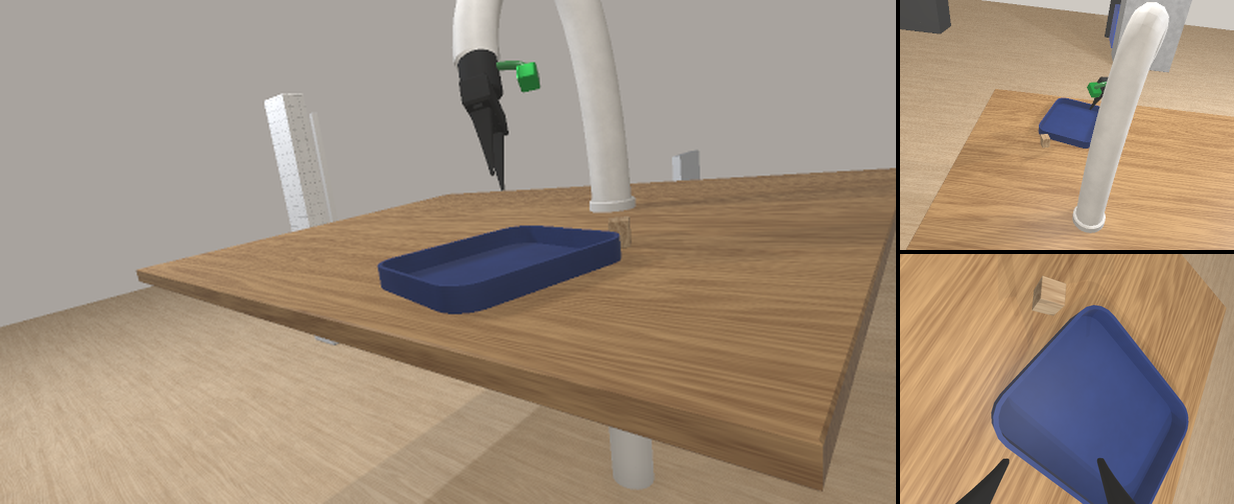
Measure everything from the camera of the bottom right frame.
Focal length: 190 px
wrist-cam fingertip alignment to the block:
left 10 millimeters; up 151 millimeters
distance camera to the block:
222 millimeters
